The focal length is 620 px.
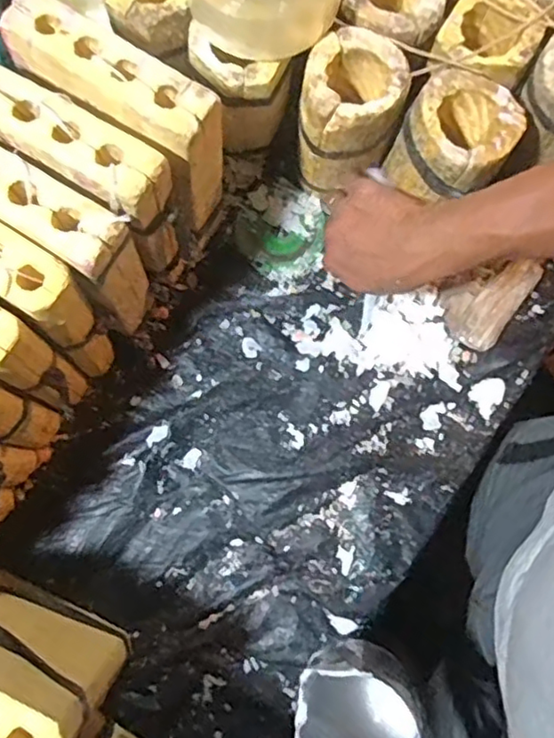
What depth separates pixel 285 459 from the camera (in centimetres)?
60.8

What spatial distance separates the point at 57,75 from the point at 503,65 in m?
0.372

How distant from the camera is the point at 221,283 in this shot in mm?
637

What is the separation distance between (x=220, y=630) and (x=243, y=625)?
21 mm

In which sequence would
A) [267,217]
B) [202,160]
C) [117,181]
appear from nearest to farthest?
[117,181] < [202,160] < [267,217]

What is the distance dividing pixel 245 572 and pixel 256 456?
108 mm

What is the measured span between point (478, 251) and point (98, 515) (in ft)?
1.361

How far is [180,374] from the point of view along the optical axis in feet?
2.046

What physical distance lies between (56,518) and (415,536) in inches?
13.57

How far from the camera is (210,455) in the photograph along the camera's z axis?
2.010 feet

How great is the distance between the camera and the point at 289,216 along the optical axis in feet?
2.121

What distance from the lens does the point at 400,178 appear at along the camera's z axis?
576 millimetres

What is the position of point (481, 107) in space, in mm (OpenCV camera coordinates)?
(175, -224, 528)

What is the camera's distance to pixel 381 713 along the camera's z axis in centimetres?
50.2

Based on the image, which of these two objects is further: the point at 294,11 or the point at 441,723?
the point at 441,723

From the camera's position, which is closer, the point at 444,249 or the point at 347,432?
the point at 444,249

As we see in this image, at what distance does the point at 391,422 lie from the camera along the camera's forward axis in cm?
61.9

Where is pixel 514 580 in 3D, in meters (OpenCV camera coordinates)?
(0.180, 0.160, 0.486)

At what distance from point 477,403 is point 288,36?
0.384 meters

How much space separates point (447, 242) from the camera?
1.556ft

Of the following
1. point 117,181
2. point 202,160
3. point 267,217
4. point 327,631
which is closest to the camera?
point 117,181

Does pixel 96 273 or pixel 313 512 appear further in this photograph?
pixel 313 512

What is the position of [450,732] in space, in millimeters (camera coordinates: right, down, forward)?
(156, 329, 583)
